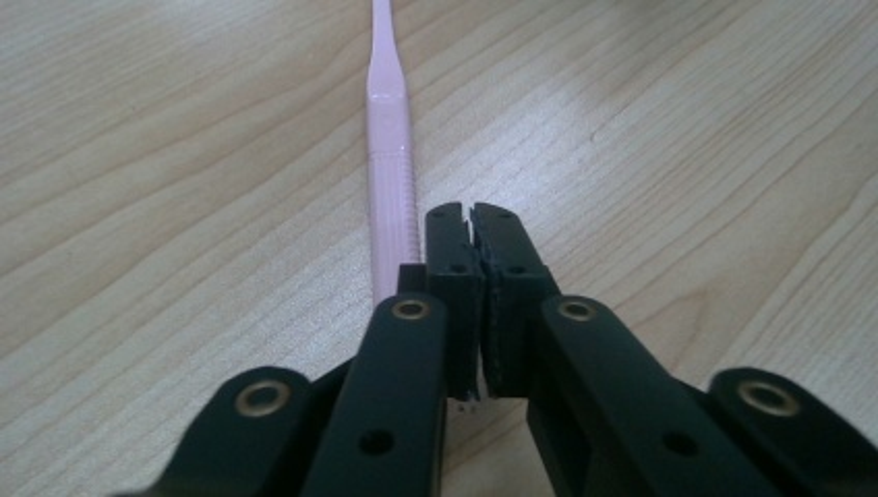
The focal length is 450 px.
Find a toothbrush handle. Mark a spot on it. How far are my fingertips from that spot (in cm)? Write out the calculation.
Where the fingertips would meet: at (479, 256), depth ≈ 11.2 cm
Toothbrush handle: at (388, 133), depth ≈ 13.5 cm
Forward = object depth - fingertip depth = 13.5 - 11.2 = 2.3 cm
Right of the fingertips ≈ -2.5 cm
Down from the fingertips ≈ -3.7 cm
Total distance = √(forward² + right² + down²) = √(2.3² + (-2.5)² + (-3.7)²) = 5.0 cm
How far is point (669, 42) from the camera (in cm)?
15.6
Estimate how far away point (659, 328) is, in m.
0.121
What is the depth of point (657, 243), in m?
0.129
